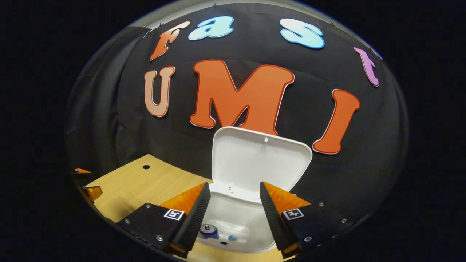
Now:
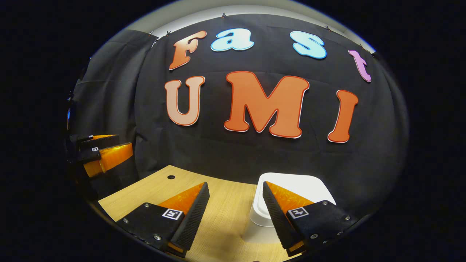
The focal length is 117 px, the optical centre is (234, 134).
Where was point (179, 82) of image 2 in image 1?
[154, 72]
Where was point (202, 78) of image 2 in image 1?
[173, 69]
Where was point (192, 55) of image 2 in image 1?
[170, 45]
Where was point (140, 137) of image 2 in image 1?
[121, 125]
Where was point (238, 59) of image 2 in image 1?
[211, 48]
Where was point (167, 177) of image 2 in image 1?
[142, 166]
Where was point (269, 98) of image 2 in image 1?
[239, 92]
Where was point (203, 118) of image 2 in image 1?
[172, 110]
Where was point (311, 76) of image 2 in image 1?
[300, 68]
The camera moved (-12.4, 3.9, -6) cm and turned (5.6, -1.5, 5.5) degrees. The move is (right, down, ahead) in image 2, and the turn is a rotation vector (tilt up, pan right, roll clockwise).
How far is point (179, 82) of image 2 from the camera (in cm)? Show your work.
Same point in image 1: (154, 72)
Lens distortion: too large to triangulate
Depth ≈ 51.1 cm
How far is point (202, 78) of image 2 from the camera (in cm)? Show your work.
Same point in image 1: (173, 69)
Lens distortion: too large to triangulate
Depth ≈ 46.6 cm
